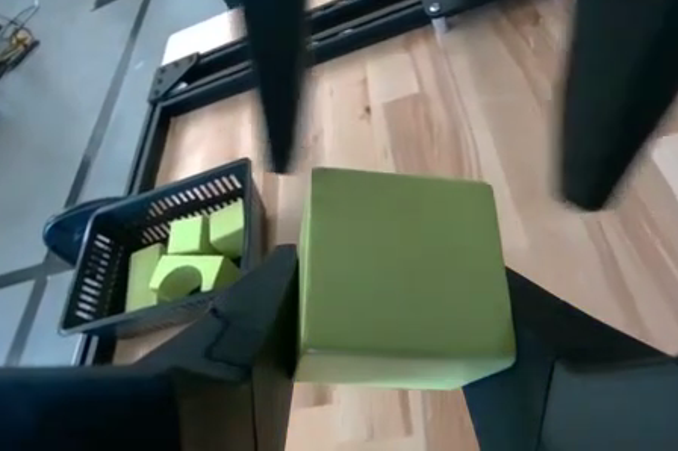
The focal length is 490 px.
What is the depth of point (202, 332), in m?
0.066
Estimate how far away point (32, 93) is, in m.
3.116
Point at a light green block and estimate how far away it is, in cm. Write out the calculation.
Pixel: (406, 309)
Edges: (300, 276), (506, 283)
Size in the image = sqrt((506 - 300)^2 + (283 - 276)^2) = 206 px
Physical size: about 3.2 cm
Distance = focal length * physical size / size in the image = 490 * 3.2 / 206 = 7.6 cm
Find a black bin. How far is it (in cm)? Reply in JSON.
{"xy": [130, 223], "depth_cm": 42.4}
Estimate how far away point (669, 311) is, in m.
0.255
